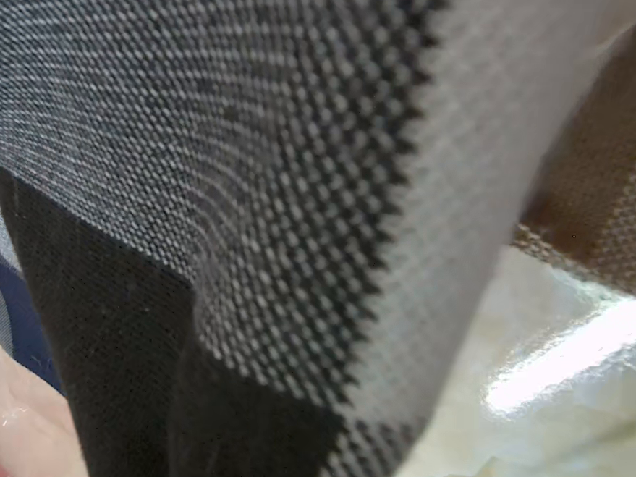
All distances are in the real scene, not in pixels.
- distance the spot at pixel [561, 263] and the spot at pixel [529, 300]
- Looks like 32 millimeters.
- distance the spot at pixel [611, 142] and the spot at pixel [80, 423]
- Looks like 136 millimeters.
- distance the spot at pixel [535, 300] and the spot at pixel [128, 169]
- Looks like 144 millimeters.
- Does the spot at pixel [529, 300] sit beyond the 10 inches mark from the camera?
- no
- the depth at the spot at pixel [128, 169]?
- The camera is 76 millimeters from the spot at pixel [128, 169].
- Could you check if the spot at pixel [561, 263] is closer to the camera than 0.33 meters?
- yes
